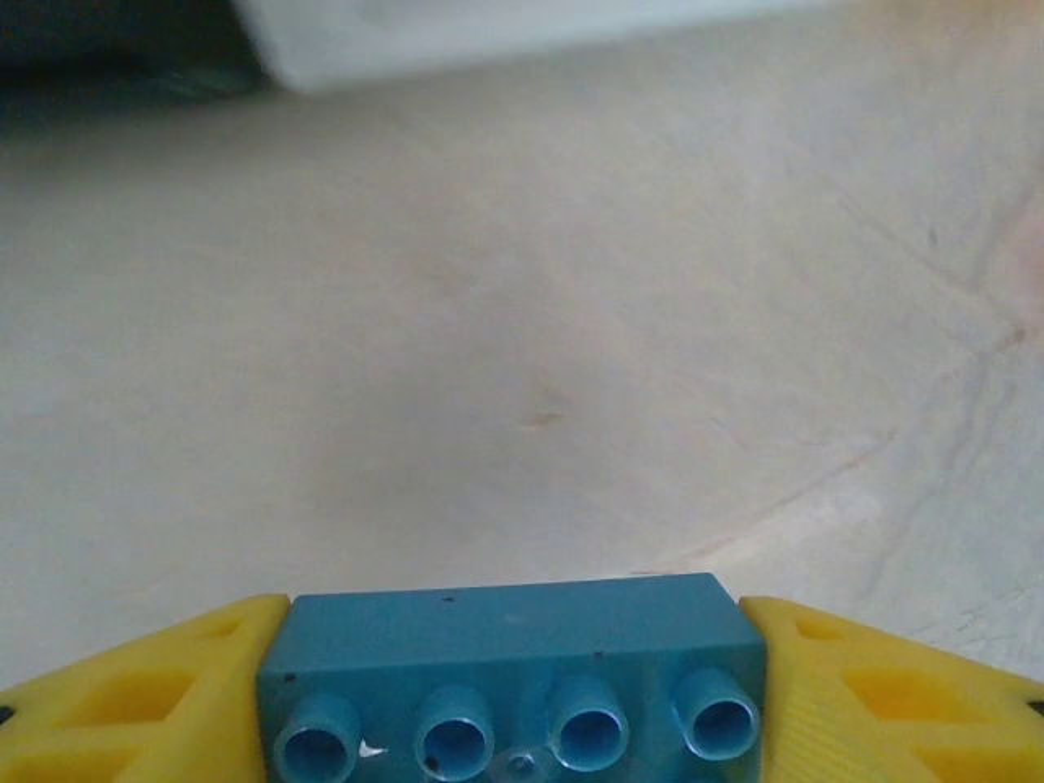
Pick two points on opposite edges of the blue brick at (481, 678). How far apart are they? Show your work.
Real size ≈ 6.0 cm
Endpoints: (258, 678), (764, 678)
Size in pixels = 764 - 258 = 506 px
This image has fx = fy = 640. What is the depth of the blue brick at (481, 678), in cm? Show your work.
Distance from the camera = focal length * real size / size in pixels = 640 * 6.0 / 506 = 7.6 cm
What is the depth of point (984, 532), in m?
0.151
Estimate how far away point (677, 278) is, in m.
0.134
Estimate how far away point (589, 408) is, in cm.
13.8
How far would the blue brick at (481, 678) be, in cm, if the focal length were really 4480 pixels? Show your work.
Distance from the camera = focal length * real size / size in pixels = 4480 * 6.0 / 506 = 53.1 cm
